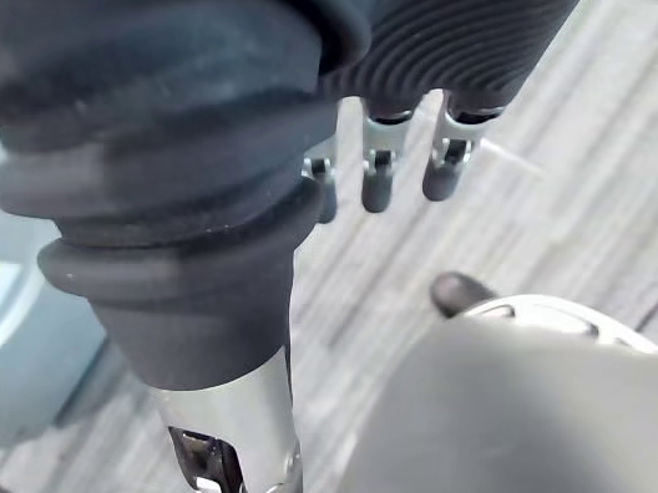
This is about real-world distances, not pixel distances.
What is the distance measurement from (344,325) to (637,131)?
0.547m

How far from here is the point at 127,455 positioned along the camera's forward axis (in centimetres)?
65.5

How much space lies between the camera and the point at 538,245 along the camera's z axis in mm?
580

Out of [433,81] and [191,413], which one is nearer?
[191,413]

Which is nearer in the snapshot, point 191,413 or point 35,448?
point 191,413

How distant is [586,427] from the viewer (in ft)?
0.532

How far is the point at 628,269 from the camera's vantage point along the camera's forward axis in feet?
1.802

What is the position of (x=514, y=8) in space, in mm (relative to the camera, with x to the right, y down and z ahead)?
(31, -39, 63)

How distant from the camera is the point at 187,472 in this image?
66 millimetres

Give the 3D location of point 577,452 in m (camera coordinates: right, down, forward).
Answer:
(0.103, 0.086, 0.152)

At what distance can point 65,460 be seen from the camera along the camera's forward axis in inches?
26.70

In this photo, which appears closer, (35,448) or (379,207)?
(379,207)

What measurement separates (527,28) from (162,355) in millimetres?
84

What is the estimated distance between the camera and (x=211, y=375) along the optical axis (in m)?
0.060

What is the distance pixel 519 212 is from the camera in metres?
0.594

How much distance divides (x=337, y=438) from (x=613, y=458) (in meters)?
0.502

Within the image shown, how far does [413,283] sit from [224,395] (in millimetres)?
568

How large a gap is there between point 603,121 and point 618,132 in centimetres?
2.8

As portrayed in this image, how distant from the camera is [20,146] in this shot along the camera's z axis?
0.147ft

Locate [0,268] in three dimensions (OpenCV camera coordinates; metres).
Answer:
(-0.399, 0.027, 0.461)

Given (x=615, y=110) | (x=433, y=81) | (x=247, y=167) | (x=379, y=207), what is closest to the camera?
(x=247, y=167)

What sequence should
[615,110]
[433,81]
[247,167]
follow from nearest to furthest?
[247,167]
[433,81]
[615,110]

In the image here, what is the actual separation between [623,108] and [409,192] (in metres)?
0.352
